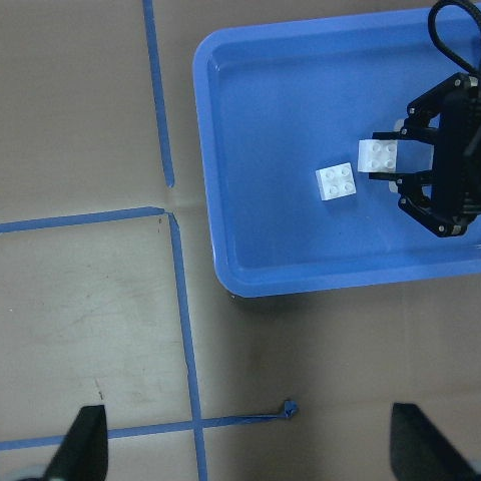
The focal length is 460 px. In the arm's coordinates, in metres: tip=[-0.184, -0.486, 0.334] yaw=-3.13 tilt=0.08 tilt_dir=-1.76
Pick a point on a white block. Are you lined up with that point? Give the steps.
White block: pixel (336, 180)
Spot straight below the gripper: (225, 287)
Offset right in the picture ≈ 0.115 m
Offset up in the picture ≈ 0.106 m
Picture right, in the arm's axes = (cos(yaw), sin(yaw)) = (cos(-3.13), sin(-3.13)) = (-1.000, -0.012)
Picture up, in the arm's axes = (-sin(yaw), cos(yaw)) = (0.012, -1.000)
Move = offset right × picture right + offset up × picture up = 0.115 × (-1.000, -0.012) + 0.106 × (0.012, -1.000) = (-0.114, -0.107) m
Goal = tip + move = (-0.184, -0.486) + (-0.114, -0.107) = (-0.298, -0.593) m
Length of the move = √((-0.114)² + (-0.107)²) = 0.156 m
Lined up (within 0.02 m)? 0.156 ≥ 0.02, so no
